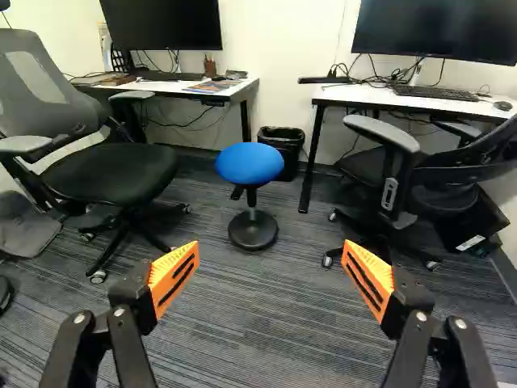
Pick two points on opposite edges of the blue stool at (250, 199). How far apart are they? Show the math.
True span ~ 60.0 cm
Opposite edges: (250, 142), (250, 250)
Apparent span = 250 - 142 = 108 px
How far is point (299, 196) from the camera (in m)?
1.573
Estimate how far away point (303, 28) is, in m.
1.273
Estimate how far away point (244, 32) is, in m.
1.364
